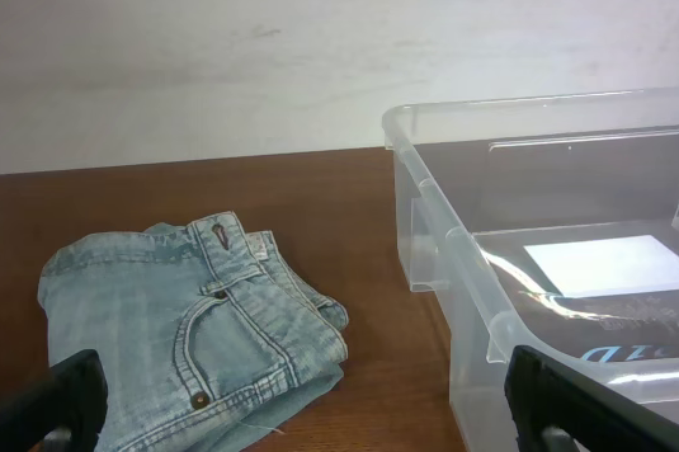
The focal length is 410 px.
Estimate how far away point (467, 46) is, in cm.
54.9
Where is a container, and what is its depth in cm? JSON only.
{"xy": [555, 186], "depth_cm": 38.0}
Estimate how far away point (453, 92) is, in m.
0.582
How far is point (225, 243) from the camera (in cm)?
35.9
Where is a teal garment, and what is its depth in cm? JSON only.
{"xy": [211, 330], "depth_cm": 28.8}
